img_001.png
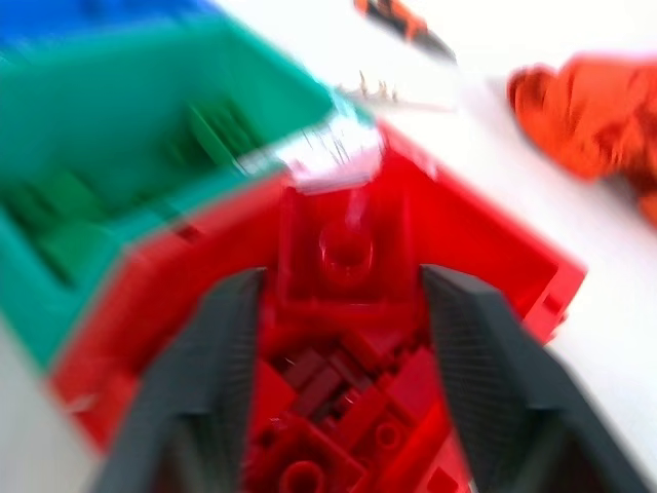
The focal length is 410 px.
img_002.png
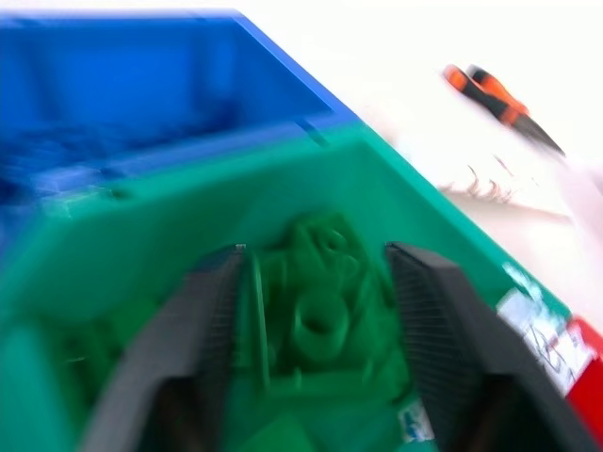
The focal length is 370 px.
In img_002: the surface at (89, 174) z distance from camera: 11.6 cm
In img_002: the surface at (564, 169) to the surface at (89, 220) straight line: 46.4 cm
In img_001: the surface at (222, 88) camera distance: 23.7 cm
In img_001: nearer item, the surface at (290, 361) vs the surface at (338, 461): The surface at (338, 461)
